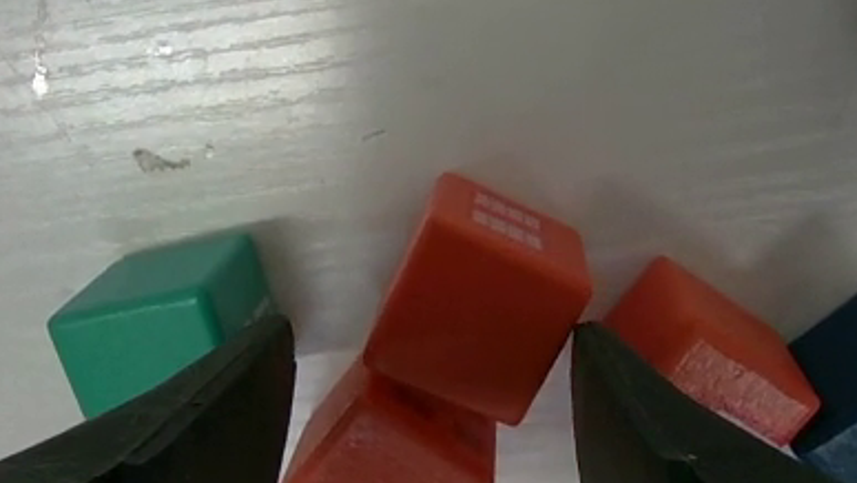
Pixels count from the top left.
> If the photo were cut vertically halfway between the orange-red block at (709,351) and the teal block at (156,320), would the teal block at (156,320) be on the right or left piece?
left
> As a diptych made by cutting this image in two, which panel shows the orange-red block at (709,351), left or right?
right
